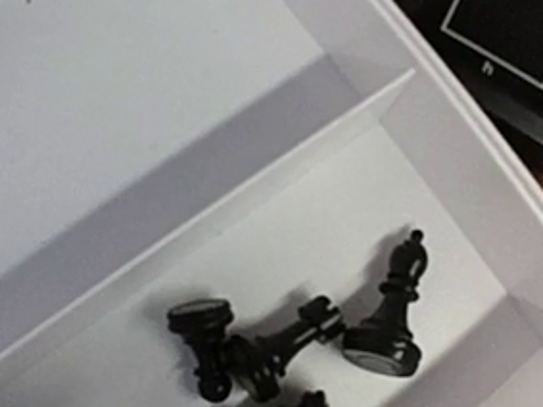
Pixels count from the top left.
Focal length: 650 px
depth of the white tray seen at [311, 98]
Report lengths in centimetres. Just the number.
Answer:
17
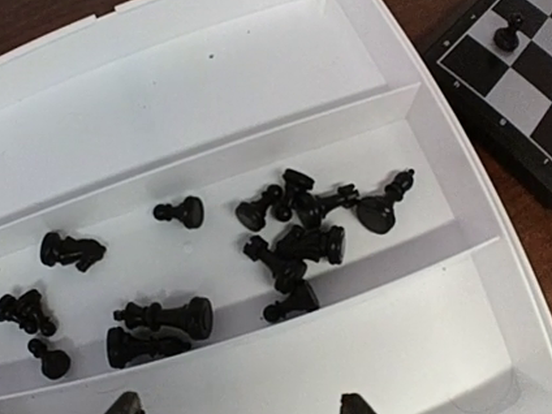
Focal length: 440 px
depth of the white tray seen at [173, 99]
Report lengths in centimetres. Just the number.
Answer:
24
